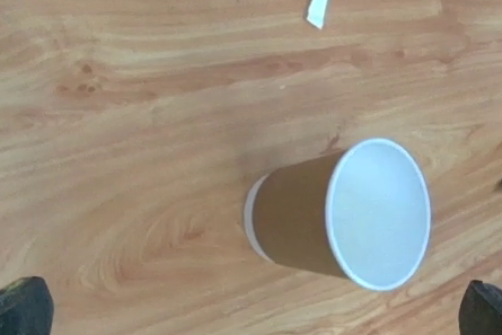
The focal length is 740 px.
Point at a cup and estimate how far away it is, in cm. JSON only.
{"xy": [320, 211], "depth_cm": 40.5}
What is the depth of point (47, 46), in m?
0.397
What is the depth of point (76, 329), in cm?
40.1
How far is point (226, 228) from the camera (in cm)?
46.9
